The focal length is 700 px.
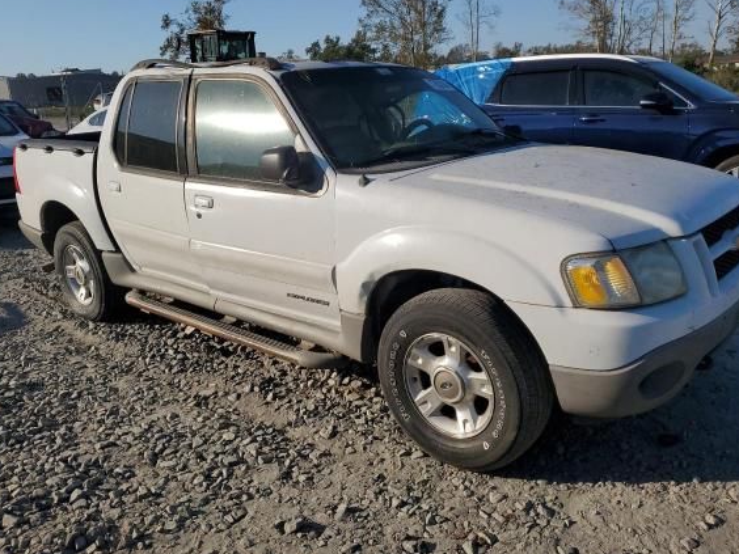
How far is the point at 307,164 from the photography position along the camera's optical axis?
3.44m

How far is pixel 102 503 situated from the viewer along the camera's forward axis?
10.1 feet

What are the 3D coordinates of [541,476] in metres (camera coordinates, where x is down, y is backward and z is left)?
(0.89, -3.14, -0.77)

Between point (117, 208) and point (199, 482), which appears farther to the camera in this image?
point (117, 208)

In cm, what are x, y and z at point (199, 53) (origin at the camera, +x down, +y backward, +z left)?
(-164, -515, 124)

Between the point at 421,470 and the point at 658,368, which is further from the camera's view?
the point at 421,470

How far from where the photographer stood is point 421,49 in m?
20.9

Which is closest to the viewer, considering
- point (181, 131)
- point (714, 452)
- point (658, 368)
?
point (658, 368)

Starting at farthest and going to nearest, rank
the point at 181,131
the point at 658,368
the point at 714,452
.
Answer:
the point at 181,131, the point at 714,452, the point at 658,368

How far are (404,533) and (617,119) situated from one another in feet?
18.8

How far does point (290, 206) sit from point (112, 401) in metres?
1.63

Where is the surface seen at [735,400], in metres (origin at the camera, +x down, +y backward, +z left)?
(0.64, -3.61, -1.90)

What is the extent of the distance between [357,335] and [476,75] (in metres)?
5.82

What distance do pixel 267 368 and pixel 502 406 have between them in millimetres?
1915

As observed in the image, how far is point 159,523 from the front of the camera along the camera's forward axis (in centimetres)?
293

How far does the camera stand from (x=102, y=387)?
4.31m

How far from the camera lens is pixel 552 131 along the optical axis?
7.62 m

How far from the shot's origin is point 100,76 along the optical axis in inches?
1465

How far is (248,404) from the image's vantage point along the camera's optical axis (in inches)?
156

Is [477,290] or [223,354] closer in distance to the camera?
[477,290]

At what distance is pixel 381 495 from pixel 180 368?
1963mm

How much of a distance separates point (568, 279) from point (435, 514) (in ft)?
3.66

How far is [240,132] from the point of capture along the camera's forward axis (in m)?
3.91
